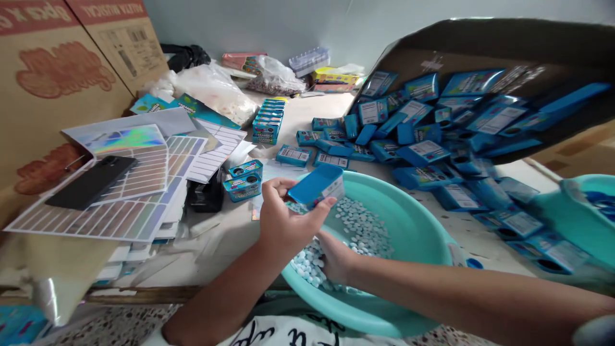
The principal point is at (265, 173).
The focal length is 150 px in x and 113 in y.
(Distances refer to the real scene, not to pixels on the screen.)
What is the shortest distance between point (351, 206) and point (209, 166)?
38.1cm

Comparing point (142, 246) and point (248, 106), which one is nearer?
point (142, 246)

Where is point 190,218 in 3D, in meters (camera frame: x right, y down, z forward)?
(-0.170, 0.136, 0.348)

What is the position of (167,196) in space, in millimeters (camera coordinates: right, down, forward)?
(-201, 62, 315)

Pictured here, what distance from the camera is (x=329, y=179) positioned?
0.20 meters

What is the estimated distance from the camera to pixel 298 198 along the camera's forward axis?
7.73 inches

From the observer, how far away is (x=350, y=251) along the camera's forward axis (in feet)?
0.79

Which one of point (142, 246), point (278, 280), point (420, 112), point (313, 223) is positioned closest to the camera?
point (313, 223)

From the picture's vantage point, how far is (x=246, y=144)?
445 mm

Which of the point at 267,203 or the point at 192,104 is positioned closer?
the point at 267,203

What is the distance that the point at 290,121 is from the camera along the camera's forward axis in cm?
64.9

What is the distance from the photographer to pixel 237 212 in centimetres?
36.8

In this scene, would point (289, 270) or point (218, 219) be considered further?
point (218, 219)

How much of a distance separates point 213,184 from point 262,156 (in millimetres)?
212

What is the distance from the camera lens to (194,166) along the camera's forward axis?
368 mm

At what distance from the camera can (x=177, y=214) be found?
11.89 inches

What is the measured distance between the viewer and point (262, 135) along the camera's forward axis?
1.651ft

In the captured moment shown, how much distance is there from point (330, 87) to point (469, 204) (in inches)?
32.76

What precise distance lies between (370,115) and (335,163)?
0.28 meters

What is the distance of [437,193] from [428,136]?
235 millimetres

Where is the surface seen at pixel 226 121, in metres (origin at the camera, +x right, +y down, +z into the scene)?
(-0.124, -0.219, 0.479)

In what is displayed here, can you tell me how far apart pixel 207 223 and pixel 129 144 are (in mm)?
333

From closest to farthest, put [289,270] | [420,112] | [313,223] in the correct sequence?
1. [313,223]
2. [289,270]
3. [420,112]
